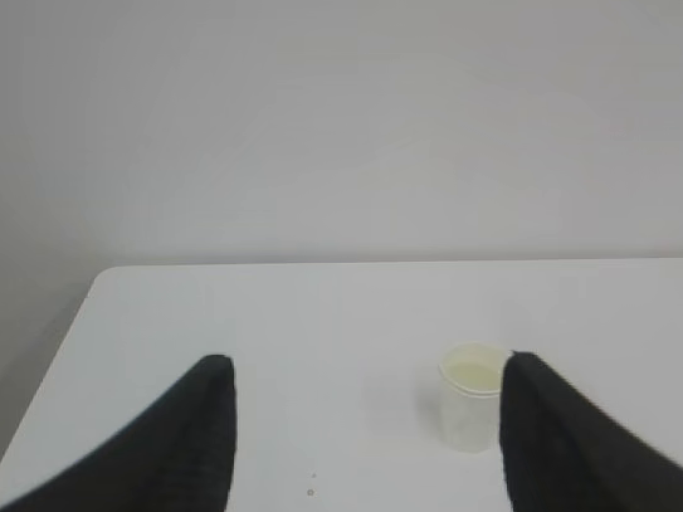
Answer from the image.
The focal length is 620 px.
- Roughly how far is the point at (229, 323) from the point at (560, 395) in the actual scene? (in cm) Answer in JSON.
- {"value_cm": 69.5}
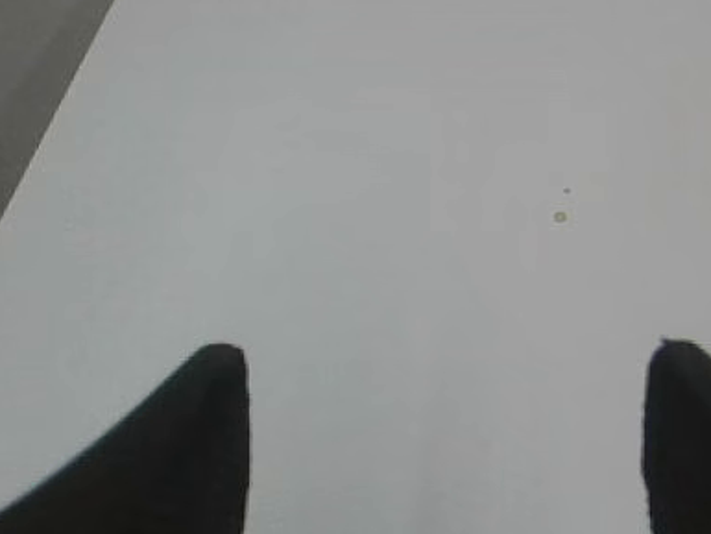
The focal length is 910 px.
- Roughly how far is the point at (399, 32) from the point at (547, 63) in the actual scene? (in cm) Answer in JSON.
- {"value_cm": 9.2}
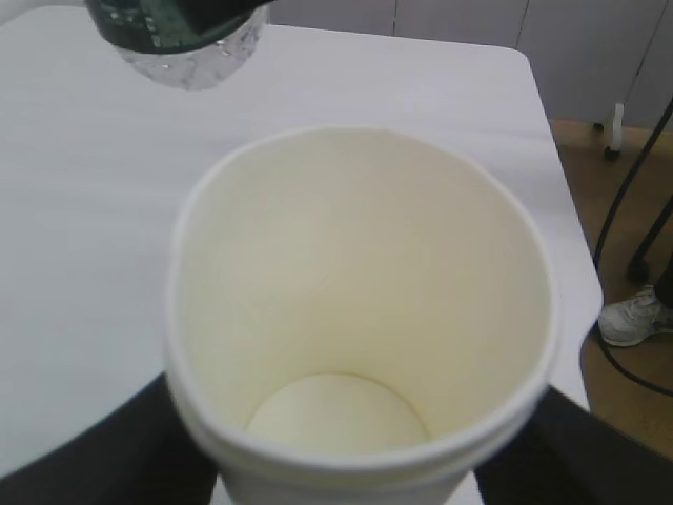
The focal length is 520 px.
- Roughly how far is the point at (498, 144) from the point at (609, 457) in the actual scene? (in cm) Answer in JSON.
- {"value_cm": 38.8}
